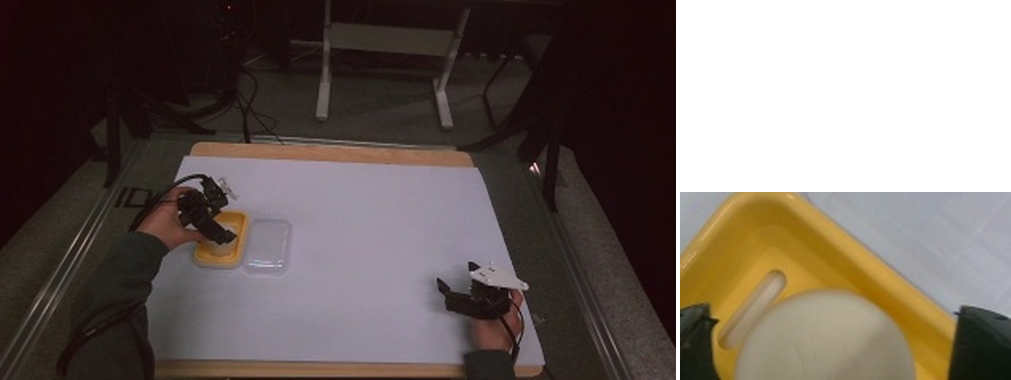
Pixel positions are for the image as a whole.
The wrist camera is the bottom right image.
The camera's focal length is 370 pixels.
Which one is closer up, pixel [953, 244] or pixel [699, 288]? Pixel [699, 288]
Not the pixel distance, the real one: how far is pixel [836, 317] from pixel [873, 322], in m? 0.013 meters
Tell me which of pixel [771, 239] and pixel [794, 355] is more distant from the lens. Pixel [771, 239]
